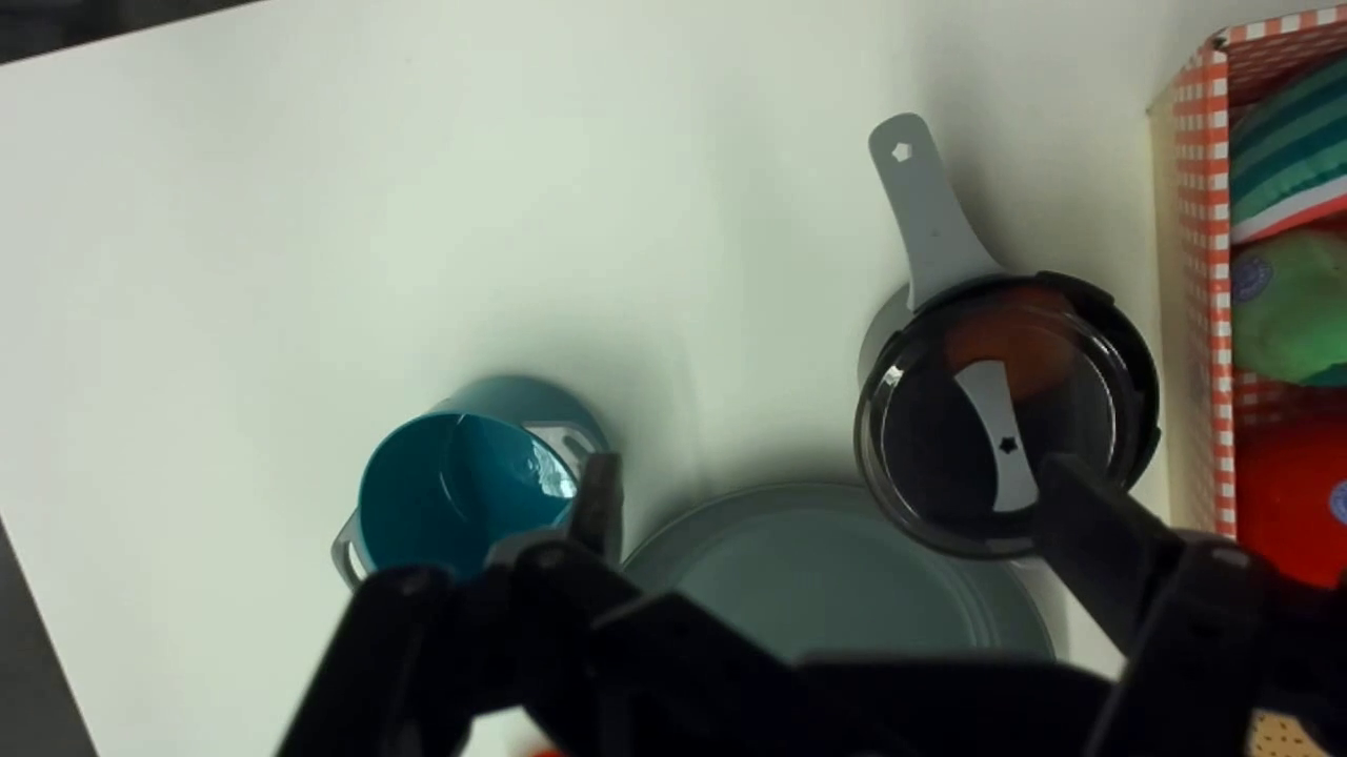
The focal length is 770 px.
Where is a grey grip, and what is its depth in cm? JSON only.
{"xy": [994, 421], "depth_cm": 30.8}
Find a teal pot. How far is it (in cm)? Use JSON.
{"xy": [454, 493], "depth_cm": 44.8}
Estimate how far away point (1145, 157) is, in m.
0.362
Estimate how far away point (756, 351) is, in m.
0.410
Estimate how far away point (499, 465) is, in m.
0.444
